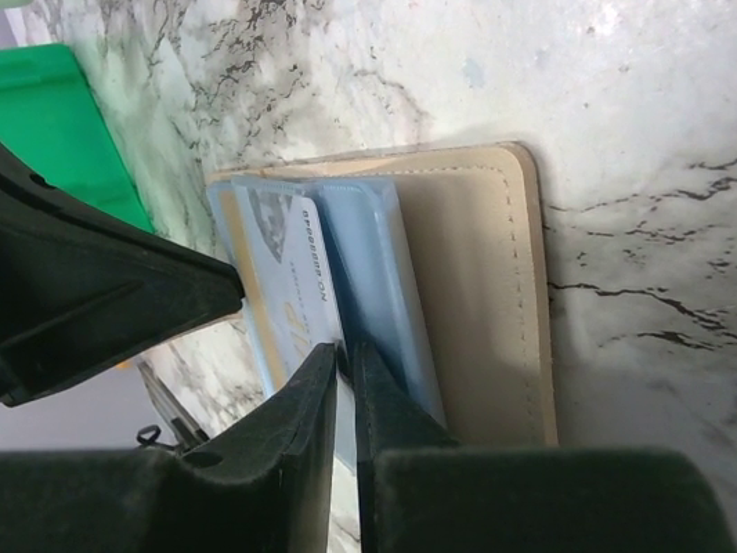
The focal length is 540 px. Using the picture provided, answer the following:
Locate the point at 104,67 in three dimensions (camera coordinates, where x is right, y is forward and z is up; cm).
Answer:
(-14.9, 30.4, 11.8)

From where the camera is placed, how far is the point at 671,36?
6.2cm

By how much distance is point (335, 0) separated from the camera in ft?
0.366

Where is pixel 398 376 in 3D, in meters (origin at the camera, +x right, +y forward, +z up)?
(0.007, 0.127, -0.024)

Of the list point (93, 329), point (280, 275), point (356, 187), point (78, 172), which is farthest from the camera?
point (78, 172)

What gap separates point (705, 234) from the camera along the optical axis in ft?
0.219

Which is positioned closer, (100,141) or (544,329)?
(544,329)

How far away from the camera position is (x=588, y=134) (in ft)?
0.248

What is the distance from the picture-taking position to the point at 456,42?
0.089m

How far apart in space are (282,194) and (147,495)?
119 mm

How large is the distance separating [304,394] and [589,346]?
0.169ft

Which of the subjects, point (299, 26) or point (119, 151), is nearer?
point (299, 26)

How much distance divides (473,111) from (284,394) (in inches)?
2.42

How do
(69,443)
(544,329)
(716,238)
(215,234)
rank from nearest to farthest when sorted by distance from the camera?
(716,238)
(544,329)
(215,234)
(69,443)

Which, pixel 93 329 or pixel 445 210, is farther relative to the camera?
pixel 93 329

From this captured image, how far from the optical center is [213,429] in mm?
438

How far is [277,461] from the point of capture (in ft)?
0.234

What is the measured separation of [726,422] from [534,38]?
6.0 centimetres

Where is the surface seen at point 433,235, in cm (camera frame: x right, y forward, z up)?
(1.3, 10.9, 0.8)

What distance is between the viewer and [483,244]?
0.097m

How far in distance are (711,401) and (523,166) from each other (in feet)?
0.139

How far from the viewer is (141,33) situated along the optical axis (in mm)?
227
